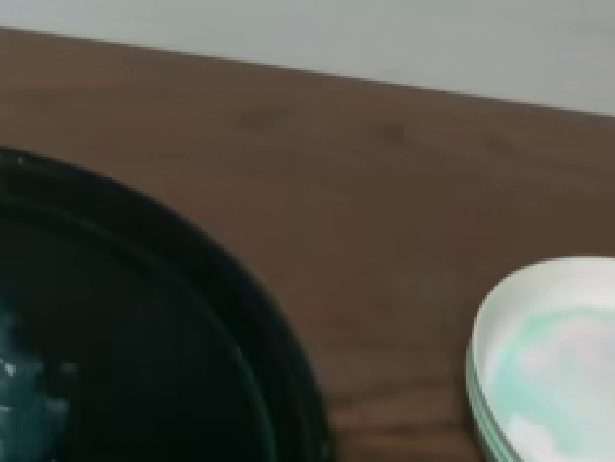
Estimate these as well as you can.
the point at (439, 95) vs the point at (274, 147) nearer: point at (274, 147)
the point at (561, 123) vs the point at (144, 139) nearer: point at (144, 139)
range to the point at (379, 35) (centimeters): 59.7
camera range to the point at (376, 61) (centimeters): 60.8
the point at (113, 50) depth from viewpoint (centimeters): 58.5
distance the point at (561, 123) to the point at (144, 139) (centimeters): 30.1
